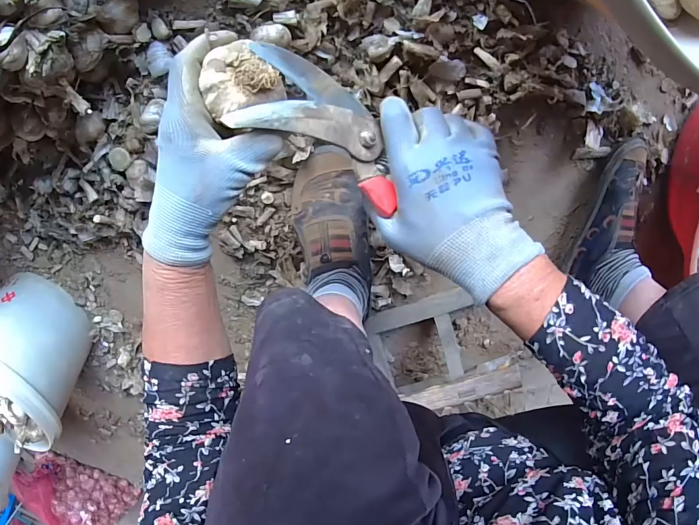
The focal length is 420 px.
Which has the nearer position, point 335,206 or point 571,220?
point 335,206

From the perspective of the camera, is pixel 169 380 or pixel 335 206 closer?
pixel 169 380

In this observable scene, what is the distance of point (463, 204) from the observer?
0.885 feet

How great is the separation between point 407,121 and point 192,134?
0.144 m

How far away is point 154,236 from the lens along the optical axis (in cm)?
26.0

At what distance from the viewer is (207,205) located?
25.3cm

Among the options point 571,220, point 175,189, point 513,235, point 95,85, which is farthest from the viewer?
point 571,220

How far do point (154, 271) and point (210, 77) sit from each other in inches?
5.44

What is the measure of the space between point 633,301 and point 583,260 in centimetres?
9.1

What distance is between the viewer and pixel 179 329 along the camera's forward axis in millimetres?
279

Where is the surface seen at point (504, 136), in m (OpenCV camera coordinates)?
(0.185, -0.149, 0.453)

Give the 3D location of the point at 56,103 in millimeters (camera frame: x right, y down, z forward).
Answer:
(-318, -180, 348)

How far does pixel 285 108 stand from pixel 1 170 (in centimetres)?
49.8

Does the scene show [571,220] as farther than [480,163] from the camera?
Yes

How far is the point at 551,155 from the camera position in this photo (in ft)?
1.541

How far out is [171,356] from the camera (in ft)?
0.927

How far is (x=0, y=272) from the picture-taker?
583 mm

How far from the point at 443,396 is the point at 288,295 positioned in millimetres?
251

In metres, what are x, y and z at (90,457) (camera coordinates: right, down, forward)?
(-0.812, 0.623, 1.020)

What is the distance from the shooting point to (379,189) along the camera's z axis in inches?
11.36

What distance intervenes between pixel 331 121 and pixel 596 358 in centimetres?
24.5

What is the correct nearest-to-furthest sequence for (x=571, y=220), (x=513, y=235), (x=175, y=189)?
(x=175, y=189)
(x=513, y=235)
(x=571, y=220)

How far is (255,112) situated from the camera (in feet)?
0.784
